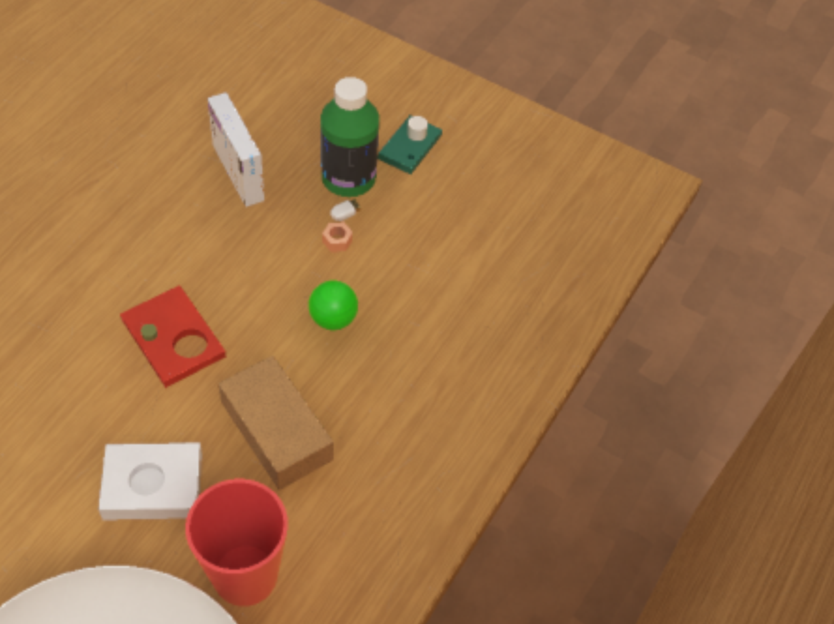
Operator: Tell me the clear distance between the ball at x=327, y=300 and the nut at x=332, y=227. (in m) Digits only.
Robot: 0.06
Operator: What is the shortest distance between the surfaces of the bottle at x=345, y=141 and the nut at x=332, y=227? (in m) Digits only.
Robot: 0.04
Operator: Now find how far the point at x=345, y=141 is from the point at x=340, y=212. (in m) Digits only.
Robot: 0.08
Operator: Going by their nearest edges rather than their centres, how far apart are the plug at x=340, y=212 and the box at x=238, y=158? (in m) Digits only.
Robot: 0.07
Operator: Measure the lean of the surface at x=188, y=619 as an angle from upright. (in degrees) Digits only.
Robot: 40
